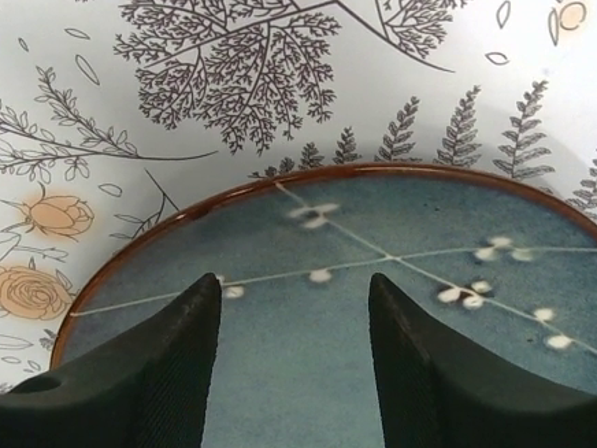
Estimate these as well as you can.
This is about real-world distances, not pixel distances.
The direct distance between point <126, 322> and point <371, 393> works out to 11 cm.
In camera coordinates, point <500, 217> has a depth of 17 cm.
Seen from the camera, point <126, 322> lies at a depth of 19 cm.
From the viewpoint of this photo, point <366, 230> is 17 cm away.
